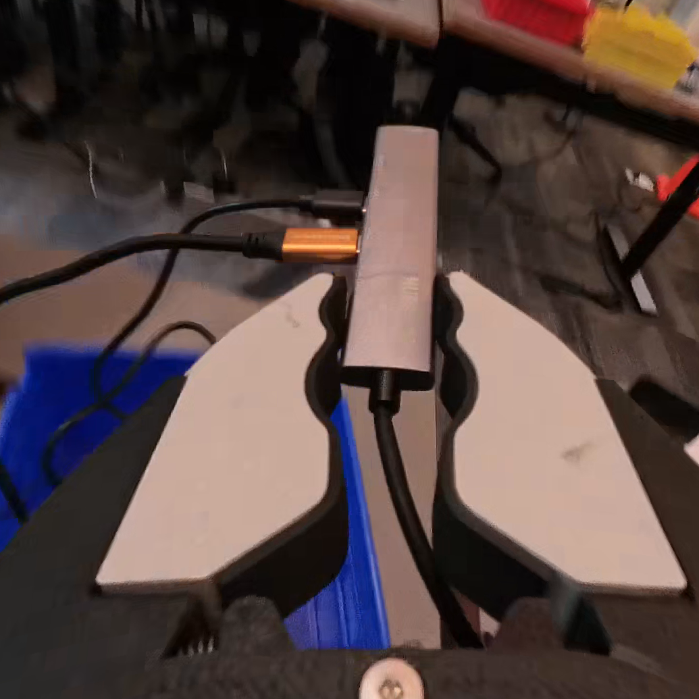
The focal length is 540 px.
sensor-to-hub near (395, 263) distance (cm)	13.6
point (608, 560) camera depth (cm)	6.5
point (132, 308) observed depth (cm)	54.5
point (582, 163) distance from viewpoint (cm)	285.0
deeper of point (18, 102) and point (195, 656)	point (18, 102)
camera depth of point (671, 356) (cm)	192.3
